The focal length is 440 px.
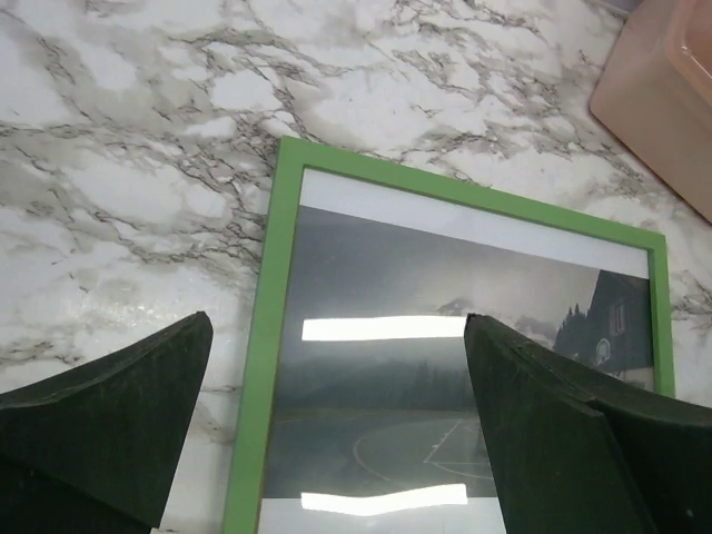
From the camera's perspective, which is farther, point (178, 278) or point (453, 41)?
point (453, 41)

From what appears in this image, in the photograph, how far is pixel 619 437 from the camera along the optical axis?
0.209 ft

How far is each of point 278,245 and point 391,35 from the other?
252 millimetres

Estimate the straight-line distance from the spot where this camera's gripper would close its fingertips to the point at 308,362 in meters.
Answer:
0.206

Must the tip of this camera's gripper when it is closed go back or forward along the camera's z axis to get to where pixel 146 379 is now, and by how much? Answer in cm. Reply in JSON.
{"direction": "back", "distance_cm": 4.7}

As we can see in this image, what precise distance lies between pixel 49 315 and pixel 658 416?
1.124ft

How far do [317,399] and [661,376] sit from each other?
14.37 inches

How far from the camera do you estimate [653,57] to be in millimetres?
415

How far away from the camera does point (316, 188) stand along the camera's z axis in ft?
1.199

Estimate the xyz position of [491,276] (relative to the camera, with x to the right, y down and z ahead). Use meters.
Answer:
(0.127, 0.004, 0.418)

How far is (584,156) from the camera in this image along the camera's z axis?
1.613 ft

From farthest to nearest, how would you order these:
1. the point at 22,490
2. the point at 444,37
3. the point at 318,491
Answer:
1. the point at 444,37
2. the point at 318,491
3. the point at 22,490

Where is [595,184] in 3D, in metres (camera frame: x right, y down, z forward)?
(0.268, -0.100, 0.490)

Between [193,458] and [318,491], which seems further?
[318,491]

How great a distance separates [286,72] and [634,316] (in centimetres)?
43.2

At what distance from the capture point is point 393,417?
360 millimetres

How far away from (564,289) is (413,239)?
0.175 m

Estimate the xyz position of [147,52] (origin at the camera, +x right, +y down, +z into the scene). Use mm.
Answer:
(-170, -176, 346)

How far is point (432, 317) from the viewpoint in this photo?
39.0 centimetres

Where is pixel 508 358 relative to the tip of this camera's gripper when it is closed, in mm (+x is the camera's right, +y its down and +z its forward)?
(43, 3, -42)

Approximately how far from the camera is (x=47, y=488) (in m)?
0.070

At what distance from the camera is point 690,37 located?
1.277 feet

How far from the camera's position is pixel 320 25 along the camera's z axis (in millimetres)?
406

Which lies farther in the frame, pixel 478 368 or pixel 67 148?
pixel 67 148

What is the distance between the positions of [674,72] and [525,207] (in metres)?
0.183

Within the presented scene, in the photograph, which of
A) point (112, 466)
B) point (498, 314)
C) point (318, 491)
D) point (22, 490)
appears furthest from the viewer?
point (498, 314)

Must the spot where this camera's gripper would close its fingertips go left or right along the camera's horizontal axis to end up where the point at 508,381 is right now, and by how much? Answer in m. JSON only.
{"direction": "right", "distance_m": 0.044}
